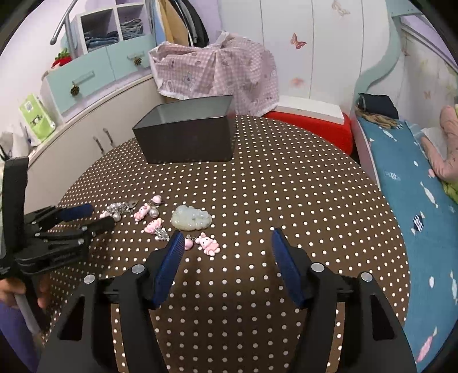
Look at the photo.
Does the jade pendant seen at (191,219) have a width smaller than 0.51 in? no
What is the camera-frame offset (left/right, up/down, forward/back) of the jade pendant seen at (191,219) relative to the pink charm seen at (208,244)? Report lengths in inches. 0.8 to the left, 0.8 up, 0.7 forward
